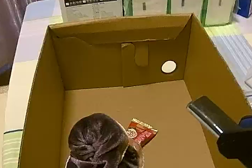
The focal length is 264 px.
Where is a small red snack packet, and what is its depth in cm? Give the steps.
Pixel: (142, 132)
Edge pixels: (129, 122), (151, 140)
Size in the image = √((151 - 129)² + (140 - 122)²) = 28 px
Real size ≈ 4.1 cm
Depth = focal length × real size / size in the image = 264 × 4.1 / 28 = 38.7 cm
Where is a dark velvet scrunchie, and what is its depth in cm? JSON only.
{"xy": [97, 149], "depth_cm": 14.5}
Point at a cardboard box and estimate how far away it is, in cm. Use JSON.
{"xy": [208, 78], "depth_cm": 32.6}
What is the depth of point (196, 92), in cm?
38.2
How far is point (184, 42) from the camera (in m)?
0.381
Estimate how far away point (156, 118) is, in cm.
39.3
